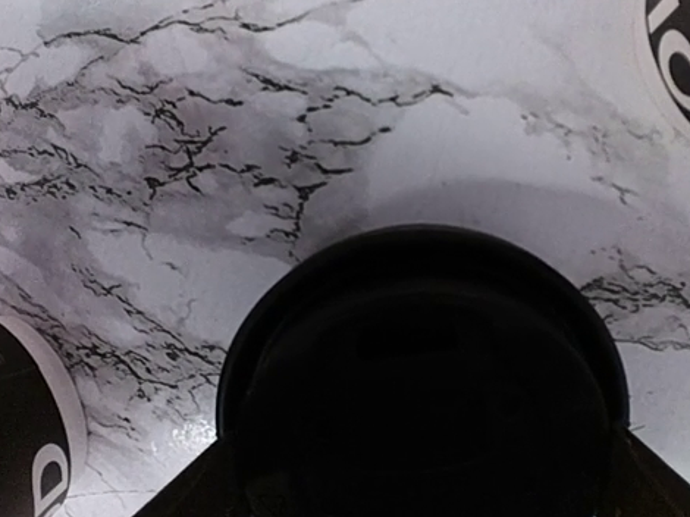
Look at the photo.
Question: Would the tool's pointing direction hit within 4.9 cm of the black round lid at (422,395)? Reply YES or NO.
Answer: YES

